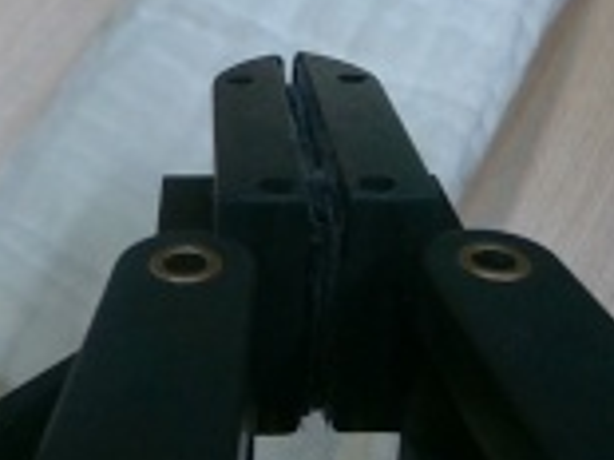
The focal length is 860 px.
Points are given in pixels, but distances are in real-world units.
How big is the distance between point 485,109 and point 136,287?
0.382 feet

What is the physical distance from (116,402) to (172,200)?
3.7 cm

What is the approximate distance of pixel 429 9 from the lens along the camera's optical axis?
0.179 meters

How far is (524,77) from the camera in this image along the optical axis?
0.178m

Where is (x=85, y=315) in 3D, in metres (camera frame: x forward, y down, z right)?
(0.148, 0.015, -0.038)

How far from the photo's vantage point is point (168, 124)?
16.1 cm

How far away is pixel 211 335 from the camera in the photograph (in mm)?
68

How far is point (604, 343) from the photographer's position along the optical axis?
6.8cm

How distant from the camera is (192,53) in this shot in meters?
0.167

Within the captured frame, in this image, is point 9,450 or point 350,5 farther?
point 350,5

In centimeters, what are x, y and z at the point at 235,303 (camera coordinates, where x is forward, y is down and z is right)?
(7.1, 0.6, -0.6)

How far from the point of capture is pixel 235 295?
72 mm

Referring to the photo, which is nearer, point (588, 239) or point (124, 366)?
point (124, 366)

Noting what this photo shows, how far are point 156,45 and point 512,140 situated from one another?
0.073 metres

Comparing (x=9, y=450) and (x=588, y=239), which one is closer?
(x=9, y=450)

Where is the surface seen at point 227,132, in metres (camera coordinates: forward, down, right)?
(0.095, -0.011, -0.009)

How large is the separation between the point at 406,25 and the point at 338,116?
0.281 feet

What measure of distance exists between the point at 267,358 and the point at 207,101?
0.089m

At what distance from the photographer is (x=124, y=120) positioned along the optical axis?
0.524 feet

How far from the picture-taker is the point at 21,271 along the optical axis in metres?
0.148

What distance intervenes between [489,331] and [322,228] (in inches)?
0.92
